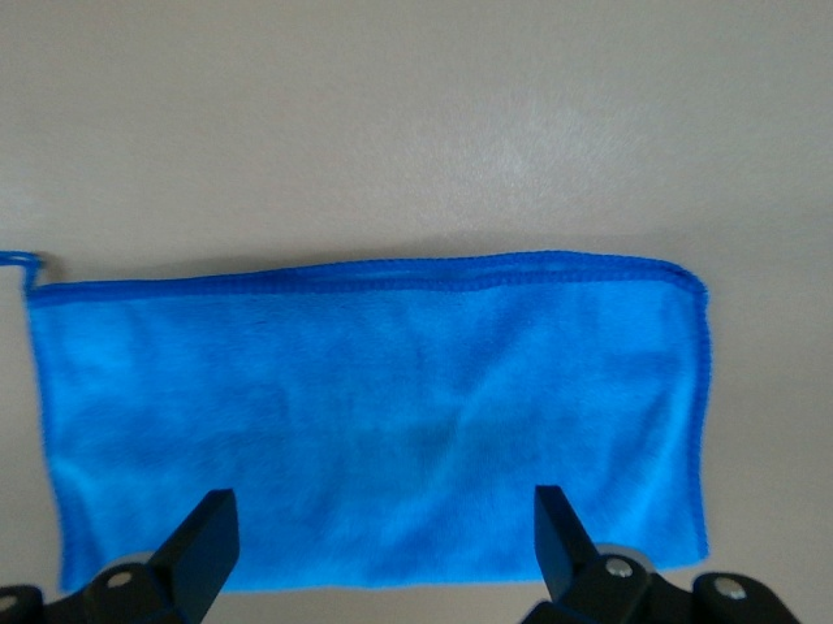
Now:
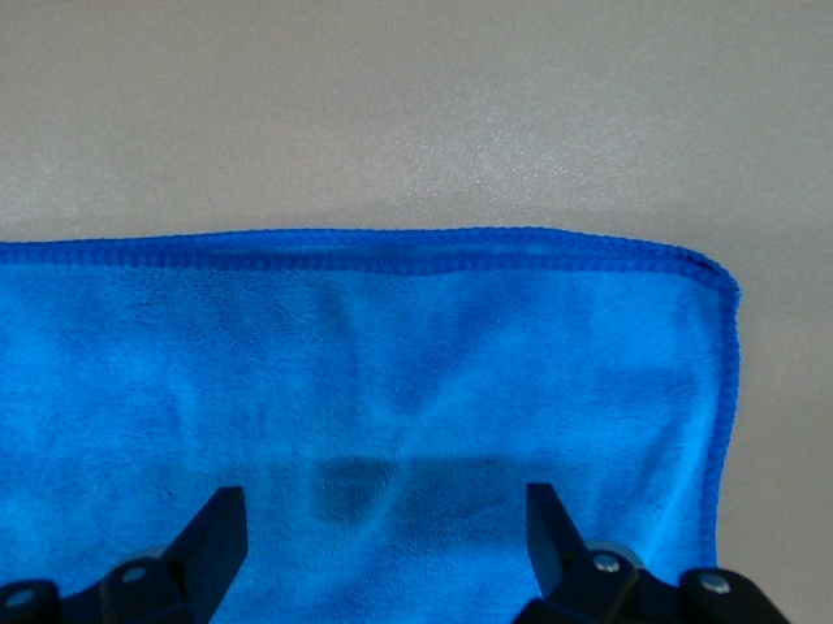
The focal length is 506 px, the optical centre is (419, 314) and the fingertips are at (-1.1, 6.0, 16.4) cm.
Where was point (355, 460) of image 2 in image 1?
[423, 432]
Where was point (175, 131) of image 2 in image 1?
[278, 190]
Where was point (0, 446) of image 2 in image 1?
[157, 433]
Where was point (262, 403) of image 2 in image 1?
[351, 392]
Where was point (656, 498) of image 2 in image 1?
[653, 450]
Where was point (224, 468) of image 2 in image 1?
[323, 443]
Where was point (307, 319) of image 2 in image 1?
[384, 327]
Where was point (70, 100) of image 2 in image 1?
[199, 171]
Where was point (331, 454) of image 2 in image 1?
[405, 428]
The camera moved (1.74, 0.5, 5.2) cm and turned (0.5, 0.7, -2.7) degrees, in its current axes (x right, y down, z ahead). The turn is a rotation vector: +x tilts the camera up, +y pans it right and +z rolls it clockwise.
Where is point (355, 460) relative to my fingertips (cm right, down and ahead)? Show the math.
Same point in image 1: (423, 432)
Lens distortion: small
With the camera's turn undone = (423, 432) rotated by (-0.5, -0.7, 2.7) degrees = (411, 437)
Parallax in x = 411 - 355 = 56 px
Pixels from centre = 411 - 419 = -8 px
Depth = (focal length * move right - pixels from centre * move ahead) / parallax = (506 * 1.74 - (-8) * 5.2) / 56 = (880.44 - (-41.6)) / 56 = 922.04 / 56 = 16.5 cm
Right of the camera = (x - centre x) * depth / focal length = (355 - 419) * 16.5 / 506 = -2.1 cm
Down from the camera = (y - centre y) * depth / focal length = (460 - 314) * 16.5 / 506 = 4.8 cm
Offset = (right, down, depth) - fingertips = (-2.1, 4.8, 16.5) - (-1.1, 6.0, 16.4) = (-1.0, -1.2, 0.1) cm
Would closing now pinch that exact spot? maybe
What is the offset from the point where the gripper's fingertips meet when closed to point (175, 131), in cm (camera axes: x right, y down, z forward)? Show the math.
Same point in image 1: (278, 190)
Lens distortion: small
With the camera's turn undone = (278, 190) rotated by (-0.5, -0.7, 2.7) degrees = (278, 188)
Parallax in x = 278 - 175 = 103 px
Pixels from centre = 278 - 419 = -141 px
Depth = (focal length * move right - pixels from centre * move ahead) / parallax = (506 * 1.74 - (-141) * 5.2) / 103 = (880.44 - (-733.2)) / 103 = 1613.64 / 103 = 15.7 cm
Right of the camera = (x - centre x) * depth / focal length = (175 - 419) * 15.7 / 506 = -7.6 cm
Down from the camera = (y - centre y) * depth / focal length = (131 - 314) * 15.7 / 506 = -5.7 cm
Offset = (right, down, depth) - fingertips = (-7.6, -5.7, 15.7) - (-1.1, 6.0, 16.4) = (-6.5, -11.7, -0.7) cm
Would closing now pinch that exact spot? no
